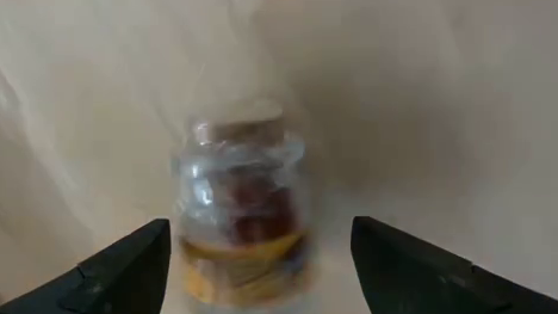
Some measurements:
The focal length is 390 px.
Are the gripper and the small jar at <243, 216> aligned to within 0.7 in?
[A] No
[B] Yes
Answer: B
